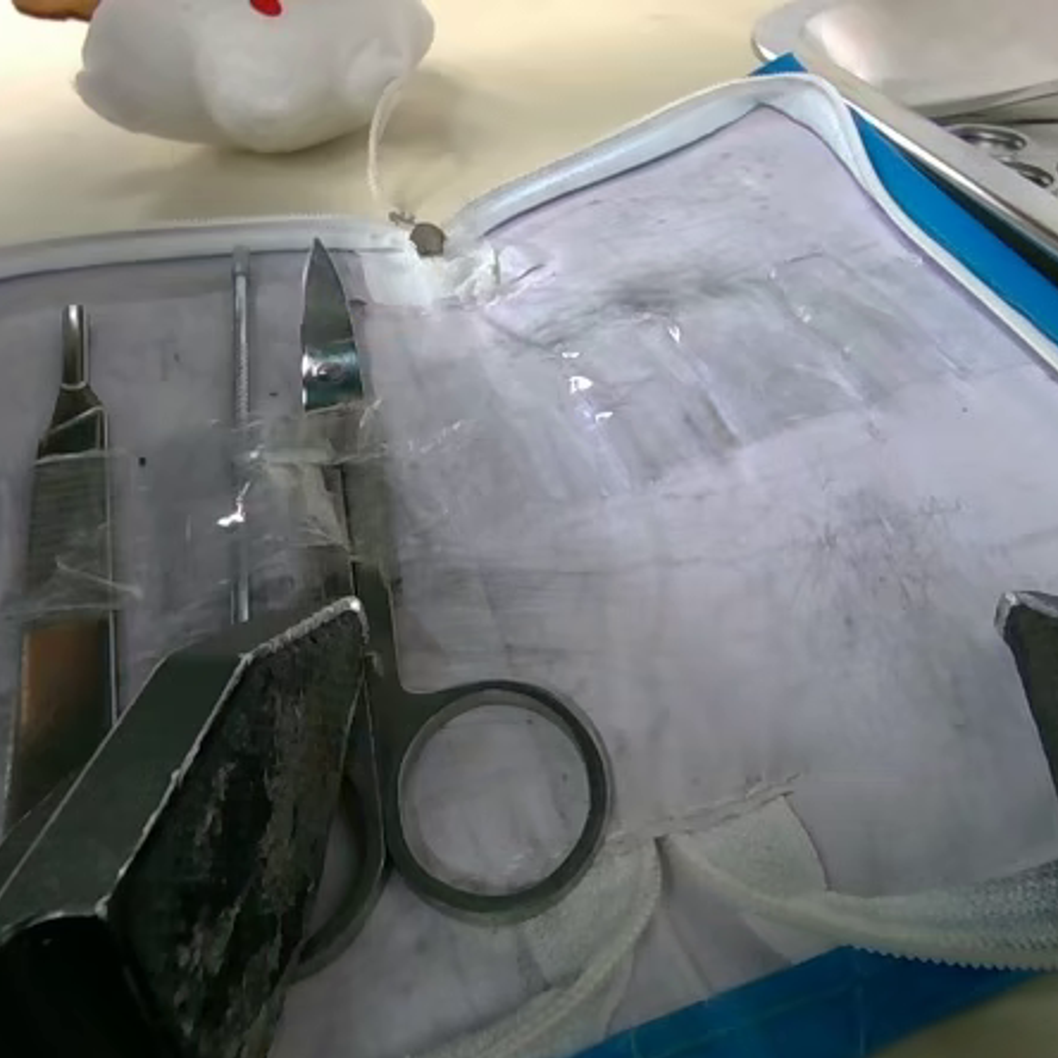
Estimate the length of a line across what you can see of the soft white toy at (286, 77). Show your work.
True span ~ 7.8 cm
Opposite edges: (77, 77), (403, 77)
Span in pixels = 403 - 77 = 326 px
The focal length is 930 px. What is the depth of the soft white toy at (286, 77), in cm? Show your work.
Depth = focal length * true span / span in pixels = 930 * 7.8 / 326 = 22.3 cm
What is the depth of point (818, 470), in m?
0.127
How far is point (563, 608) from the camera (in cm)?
11.7
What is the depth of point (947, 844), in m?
0.091
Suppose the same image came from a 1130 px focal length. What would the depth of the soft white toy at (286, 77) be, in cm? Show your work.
Depth = focal length * true span / span in pixels = 1130 * 7.8 / 326 = 27.0 cm
